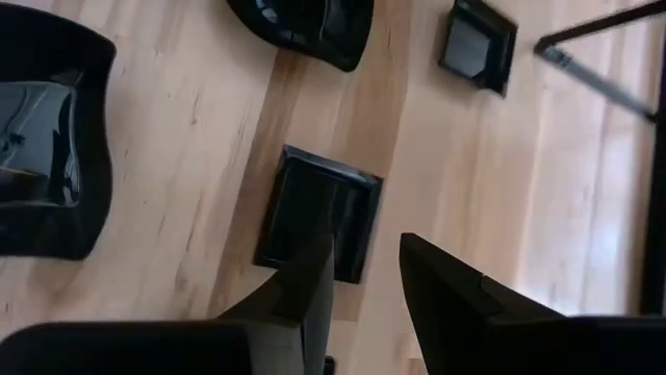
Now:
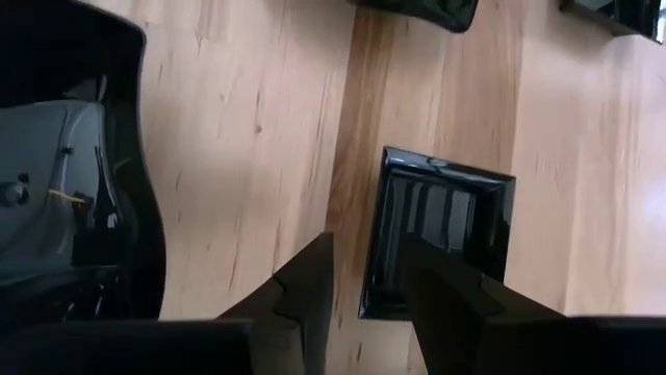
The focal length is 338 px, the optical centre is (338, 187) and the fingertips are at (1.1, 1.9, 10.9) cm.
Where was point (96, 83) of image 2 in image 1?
[76, 73]
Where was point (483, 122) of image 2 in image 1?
[370, 137]
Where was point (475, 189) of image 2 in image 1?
[355, 184]
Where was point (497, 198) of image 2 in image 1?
[372, 193]
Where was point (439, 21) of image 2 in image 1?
[334, 62]
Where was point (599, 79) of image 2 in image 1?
[465, 116]
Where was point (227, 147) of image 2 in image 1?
[168, 132]
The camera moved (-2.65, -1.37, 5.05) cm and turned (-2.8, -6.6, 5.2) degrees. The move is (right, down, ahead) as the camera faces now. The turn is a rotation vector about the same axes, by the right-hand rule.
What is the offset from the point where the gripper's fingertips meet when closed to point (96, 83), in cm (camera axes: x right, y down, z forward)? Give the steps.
Same point in image 1: (76, 73)
Lens distortion: small, but the shift is too small to rely on once the turn is undone
Estimated depth ≈ 9.4 cm
Right of the camera = (x - centre x) · depth / focal length = (96 - 338) · 9.4 / 338 = -6.7 cm
Down from the camera = (y - centre y) · depth / focal length = (83 - 187) · 9.4 / 338 = -2.9 cm
Offset = (right, down, depth) - fingertips = (-6.7, -2.9, 9.4) - (1.1, 1.9, 10.9) = (-7.8, -4.8, -1.5) cm
Between the fingers? no
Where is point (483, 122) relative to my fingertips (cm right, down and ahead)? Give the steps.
Same point in image 1: (370, 137)
Lens distortion: small
Corrected for the turn = (370, 137) rotated by (2.8, 6.6, -5.2) degrees = (405, 114)
Parallax in x = 405 - 483 = -78 px
Pixels from centre = 405 - 338 = 67 px
Depth = (focal length · move right - pixels from centre · move ahead) / parallax = (338 · (-2.65) - 67 · 5.05) / (-78) = (-895.7 - 338.35) / (-78) = -1234.05 / (-78) = 15.8 cm
Right of the camera = (x - centre x) · depth / focal length = (483 - 338) · 15.8 / 338 = 6.8 cm
Down from the camera = (y - centre y) · depth / focal length = (122 - 187) · 15.8 / 338 = -3.0 cm
Offset = (right, down, depth) - fingertips = (6.8, -3.0, 15.8) - (1.1, 1.9, 10.9) = (5.7, -4.9, 4.9) cm
Between the fingers? no
